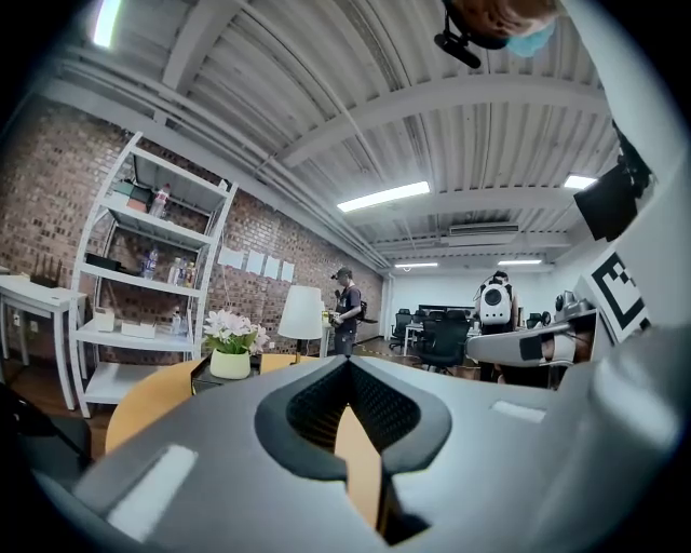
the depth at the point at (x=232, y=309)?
It's roughly 171 cm from the lens.
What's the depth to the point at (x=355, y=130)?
116 cm from the camera.
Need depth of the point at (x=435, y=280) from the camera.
It's about 489 cm away.
